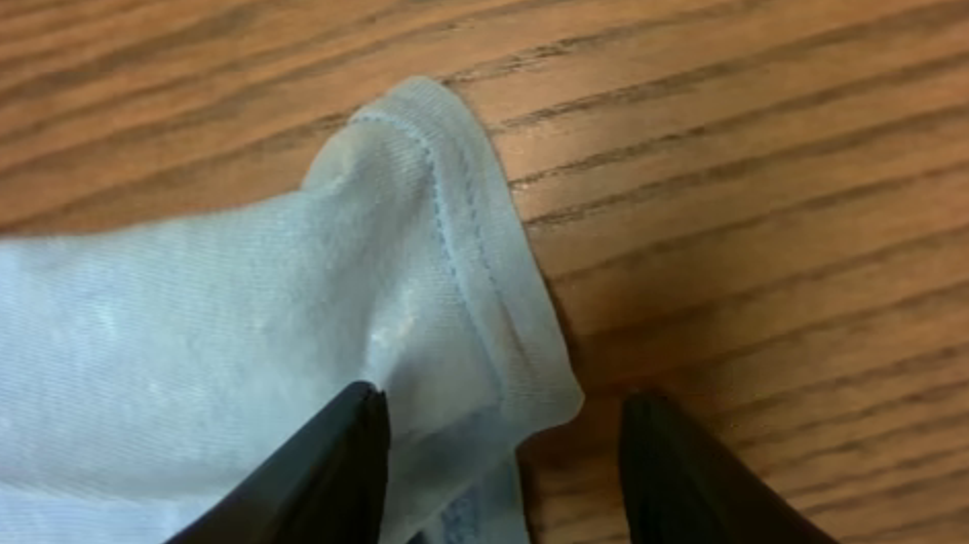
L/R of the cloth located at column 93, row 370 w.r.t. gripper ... Left
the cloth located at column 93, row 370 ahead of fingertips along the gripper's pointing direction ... 2.6 centimeters
